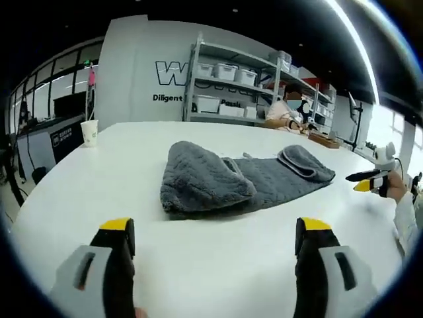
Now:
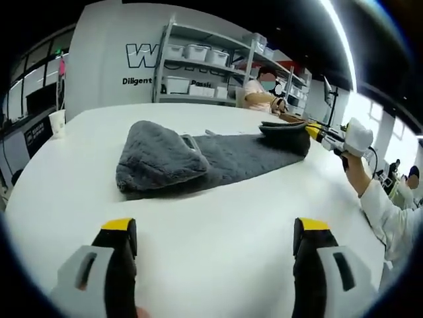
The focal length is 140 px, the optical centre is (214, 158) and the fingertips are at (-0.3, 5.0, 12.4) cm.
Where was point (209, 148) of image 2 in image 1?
[249, 171]
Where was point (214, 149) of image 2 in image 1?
[254, 173]
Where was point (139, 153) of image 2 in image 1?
[187, 175]
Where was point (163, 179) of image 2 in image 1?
[211, 202]
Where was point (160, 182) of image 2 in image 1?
[208, 205]
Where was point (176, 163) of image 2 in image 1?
[223, 187]
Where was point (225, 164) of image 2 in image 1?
[265, 188]
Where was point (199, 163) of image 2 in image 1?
[246, 188]
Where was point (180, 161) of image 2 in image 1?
[226, 185]
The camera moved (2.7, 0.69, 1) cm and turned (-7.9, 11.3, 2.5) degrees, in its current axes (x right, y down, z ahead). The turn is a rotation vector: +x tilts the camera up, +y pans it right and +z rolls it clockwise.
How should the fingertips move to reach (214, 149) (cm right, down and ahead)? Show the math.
In image 1: (254, 173)
Lens distortion: too large to triangulate
Depth ≈ 28.9 cm
Right of the camera = (x - centre x) · depth / focal length = (214 - 214) · 28.9 / 140 = 0.0 cm
Down from the camera = (y - centre y) · depth / focal length = (149 - 158) · 28.9 / 140 = -1.9 cm
From the fingertips = (right, down, depth) - fingertips = (0.0, -1.9, 28.9) - (-0.3, 5.0, 12.4) = (0.3, -6.9, 16.5) cm
Would closing now pinch that exact spot? no
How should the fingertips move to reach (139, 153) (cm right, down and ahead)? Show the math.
In image 1: (187, 175)
Lens distortion: too large to triangulate
Depth ≈ 17.4 cm
Right of the camera ≈ -10.3 cm
Down from the camera ≈ -0.7 cm
From the fingertips = (right, down, depth) - fingertips = (-10.3, -0.7, 17.4) - (-0.3, 5.0, 12.4) = (-10.0, -5.7, 5.0) cm
Would closing now pinch that exact spot? no
